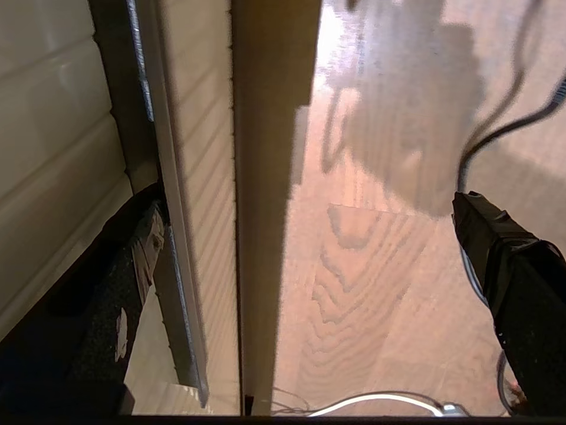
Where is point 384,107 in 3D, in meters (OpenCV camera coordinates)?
(0.099, -0.101, 0.375)

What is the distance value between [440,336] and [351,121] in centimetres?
36.9

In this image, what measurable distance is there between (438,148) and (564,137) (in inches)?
4.46

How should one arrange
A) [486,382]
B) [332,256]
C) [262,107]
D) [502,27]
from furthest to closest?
[486,382]
[332,256]
[262,107]
[502,27]

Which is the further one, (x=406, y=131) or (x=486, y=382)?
(x=486, y=382)

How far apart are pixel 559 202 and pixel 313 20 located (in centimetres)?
31.7

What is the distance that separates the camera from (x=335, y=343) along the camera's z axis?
619 millimetres

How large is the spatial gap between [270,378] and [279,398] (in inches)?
2.86

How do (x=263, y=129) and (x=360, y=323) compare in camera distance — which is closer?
(x=263, y=129)

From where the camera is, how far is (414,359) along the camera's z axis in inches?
24.24

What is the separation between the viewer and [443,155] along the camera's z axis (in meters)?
0.395

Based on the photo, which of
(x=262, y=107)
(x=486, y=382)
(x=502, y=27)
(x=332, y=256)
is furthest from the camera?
(x=486, y=382)

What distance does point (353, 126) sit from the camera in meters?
0.391

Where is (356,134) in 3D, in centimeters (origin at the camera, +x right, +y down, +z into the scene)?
(7.6, -7.9, 39.6)

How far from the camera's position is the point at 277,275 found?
0.542m

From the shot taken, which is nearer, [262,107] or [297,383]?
[262,107]

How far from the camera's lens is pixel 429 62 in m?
0.346

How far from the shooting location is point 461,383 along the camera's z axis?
64.0 centimetres

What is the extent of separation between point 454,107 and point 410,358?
1.369ft

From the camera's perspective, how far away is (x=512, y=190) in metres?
0.409

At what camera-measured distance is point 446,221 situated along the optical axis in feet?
1.456

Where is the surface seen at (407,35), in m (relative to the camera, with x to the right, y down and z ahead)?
(0.109, -0.154, 0.338)

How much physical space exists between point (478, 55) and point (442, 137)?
0.080 meters
